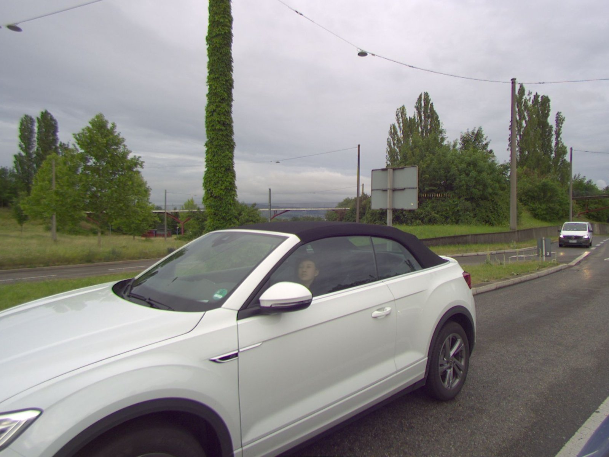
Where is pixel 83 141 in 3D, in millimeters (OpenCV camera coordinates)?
(-16552, -6279, 29145)

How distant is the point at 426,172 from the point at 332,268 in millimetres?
34281

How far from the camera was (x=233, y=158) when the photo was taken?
48.1ft

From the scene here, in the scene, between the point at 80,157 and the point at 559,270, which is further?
the point at 80,157

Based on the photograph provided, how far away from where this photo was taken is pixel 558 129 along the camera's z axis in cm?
7080

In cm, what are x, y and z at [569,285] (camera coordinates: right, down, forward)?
(678, 141, 937)

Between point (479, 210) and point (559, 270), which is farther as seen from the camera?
point (479, 210)

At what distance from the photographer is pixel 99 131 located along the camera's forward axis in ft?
97.5

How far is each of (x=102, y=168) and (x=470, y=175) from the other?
29.8 m

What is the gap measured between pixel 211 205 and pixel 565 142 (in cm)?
6964

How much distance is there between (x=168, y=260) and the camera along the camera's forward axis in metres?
3.15

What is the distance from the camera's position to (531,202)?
146ft

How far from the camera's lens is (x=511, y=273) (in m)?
10.6

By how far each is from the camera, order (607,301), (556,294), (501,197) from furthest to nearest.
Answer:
(501,197) > (556,294) > (607,301)

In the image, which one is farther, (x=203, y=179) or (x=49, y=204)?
(x=49, y=204)

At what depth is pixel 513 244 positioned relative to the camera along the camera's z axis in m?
24.3

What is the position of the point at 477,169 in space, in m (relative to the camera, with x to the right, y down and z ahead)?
(14.93, -4.89, 31.87)

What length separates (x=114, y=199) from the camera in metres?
31.0

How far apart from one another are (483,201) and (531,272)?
22236mm

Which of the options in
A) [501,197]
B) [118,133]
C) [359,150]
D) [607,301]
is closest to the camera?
[607,301]

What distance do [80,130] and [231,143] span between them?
22.0 meters

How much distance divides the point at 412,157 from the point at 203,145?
24.1 meters

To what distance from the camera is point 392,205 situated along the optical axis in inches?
544
